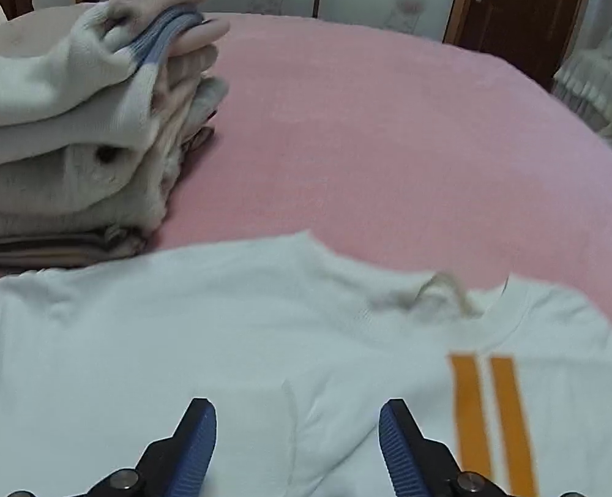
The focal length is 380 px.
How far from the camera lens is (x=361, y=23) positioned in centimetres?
172.6

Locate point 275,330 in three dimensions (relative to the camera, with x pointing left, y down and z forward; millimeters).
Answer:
(16, 43, 196)

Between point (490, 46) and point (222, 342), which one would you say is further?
point (490, 46)

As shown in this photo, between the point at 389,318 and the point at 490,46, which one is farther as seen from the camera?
the point at 490,46

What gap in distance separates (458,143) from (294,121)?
8.05 inches

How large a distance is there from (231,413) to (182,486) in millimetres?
91

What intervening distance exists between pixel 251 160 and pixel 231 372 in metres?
0.219

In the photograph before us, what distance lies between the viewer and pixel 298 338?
194 mm

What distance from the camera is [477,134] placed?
485 millimetres

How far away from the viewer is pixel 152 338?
0.184 metres

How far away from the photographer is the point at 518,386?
0.183m

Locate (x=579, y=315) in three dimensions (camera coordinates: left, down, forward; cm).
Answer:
(-21.1, 4.1, 23.1)

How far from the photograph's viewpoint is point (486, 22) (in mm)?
2024

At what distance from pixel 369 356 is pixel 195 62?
26.2 cm

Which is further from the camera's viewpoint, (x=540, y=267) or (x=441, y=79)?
(x=441, y=79)

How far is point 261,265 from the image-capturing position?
22.1cm

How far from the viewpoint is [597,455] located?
15.3 cm

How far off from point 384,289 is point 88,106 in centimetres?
19.9

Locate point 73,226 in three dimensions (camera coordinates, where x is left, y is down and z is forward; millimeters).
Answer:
(154, -20, 218)

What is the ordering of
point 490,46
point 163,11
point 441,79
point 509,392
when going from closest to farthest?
point 509,392
point 163,11
point 441,79
point 490,46

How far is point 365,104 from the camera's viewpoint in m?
0.492

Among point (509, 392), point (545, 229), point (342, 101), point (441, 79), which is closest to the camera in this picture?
point (509, 392)

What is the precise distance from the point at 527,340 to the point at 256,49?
713mm
